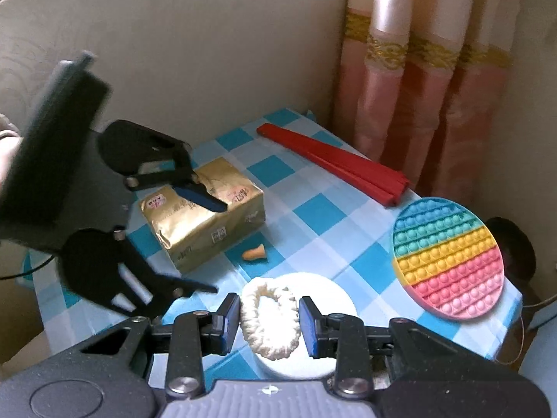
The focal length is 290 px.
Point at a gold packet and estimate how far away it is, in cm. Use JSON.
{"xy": [193, 234], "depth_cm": 29.6}
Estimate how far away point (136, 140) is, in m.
0.181
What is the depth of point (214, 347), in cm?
10.3
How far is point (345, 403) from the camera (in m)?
0.055
